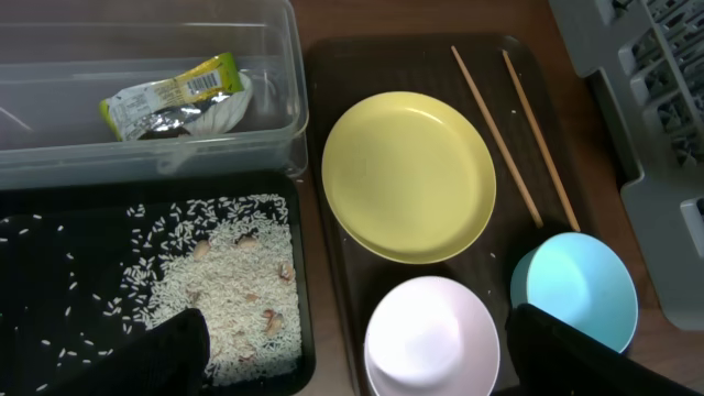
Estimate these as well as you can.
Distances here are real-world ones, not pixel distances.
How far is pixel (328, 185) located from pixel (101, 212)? 20.5 cm
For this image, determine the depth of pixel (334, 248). 34.6 cm
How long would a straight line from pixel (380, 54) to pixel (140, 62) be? 25.0 cm
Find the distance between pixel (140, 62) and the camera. 33.7 cm
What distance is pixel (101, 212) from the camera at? 31.6 cm
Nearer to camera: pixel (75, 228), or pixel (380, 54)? pixel (75, 228)
